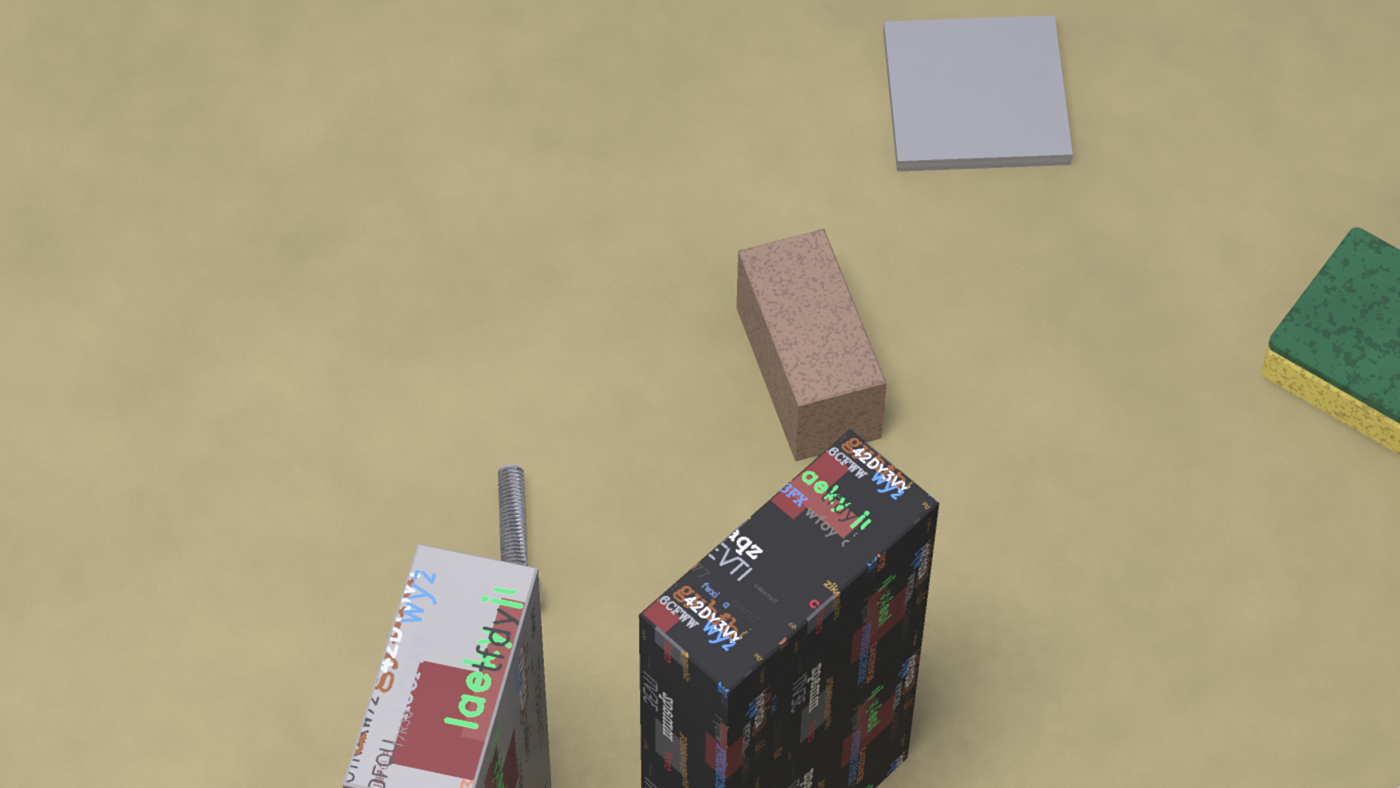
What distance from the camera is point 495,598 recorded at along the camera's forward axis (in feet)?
3.709

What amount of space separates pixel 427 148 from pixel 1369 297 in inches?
14.41

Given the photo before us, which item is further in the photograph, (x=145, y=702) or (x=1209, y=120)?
(x=1209, y=120)

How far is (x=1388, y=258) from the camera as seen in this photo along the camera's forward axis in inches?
54.18

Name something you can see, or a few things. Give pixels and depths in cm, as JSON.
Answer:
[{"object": "box", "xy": [810, 343], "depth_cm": 133.7}]

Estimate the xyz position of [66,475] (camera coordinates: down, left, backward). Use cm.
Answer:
(3.0, 23.3, -135.2)

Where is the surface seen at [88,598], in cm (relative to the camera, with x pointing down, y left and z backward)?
(7.4, 22.0, -132.4)

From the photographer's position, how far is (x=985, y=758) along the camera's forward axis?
4.243 feet

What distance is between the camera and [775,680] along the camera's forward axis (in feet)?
3.710

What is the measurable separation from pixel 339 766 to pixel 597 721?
0.302 feet

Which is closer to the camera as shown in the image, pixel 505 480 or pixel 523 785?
pixel 523 785

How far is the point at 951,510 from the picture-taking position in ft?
4.418

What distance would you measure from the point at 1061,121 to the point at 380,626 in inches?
13.29

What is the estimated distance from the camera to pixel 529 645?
115.1 centimetres

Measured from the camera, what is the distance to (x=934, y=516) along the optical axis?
1.146 m

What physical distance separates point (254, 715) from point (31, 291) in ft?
0.668

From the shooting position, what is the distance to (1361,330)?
53.51 inches

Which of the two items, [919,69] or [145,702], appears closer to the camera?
[145,702]
